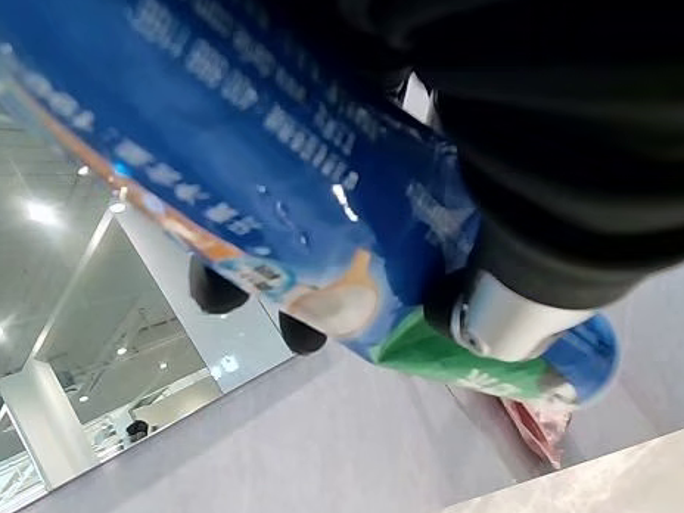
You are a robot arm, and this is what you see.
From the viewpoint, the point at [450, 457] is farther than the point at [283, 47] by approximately 59.0 cm.
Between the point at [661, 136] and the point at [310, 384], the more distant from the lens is the point at [310, 384].
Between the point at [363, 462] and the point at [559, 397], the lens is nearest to the point at [559, 397].
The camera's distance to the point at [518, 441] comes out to 80.5 cm.
